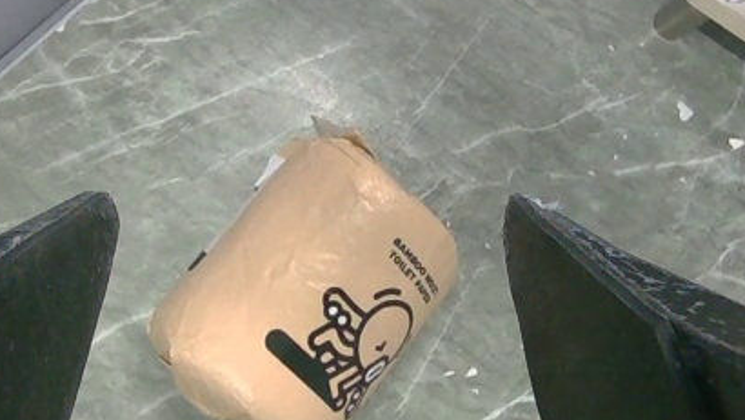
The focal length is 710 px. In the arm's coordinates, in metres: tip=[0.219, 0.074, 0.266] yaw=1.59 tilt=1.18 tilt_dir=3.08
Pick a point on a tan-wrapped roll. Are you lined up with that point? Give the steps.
Tan-wrapped roll: at (278, 331)
Spot straight below the gripper: (279, 277)
Offset right in the image ≈ 0.001 m
Offset up in the image ≈ -0.022 m
Image right, in the arm's axes = (cos(yaw), sin(yaw)) = (cos(1.59), sin(1.59)) = (-0.019, 1.000)
Image up, in the arm's axes = (-sin(yaw), cos(yaw)) = (-1.000, -0.019)
Move = offset right × image right + offset up × image up = 0.001 × (-0.019, 1.000) + (-0.022) × (-1.000, -0.019) = (0.022, 0.001) m
Goal = tip + move = (0.219, 0.074) + (0.022, 0.001) = (0.241, 0.075) m
Length of the move = √(0.022² + 0.001²) = 0.022 m
Lined up (within 0.02 m)? 0.022 ≥ 0.02, so no
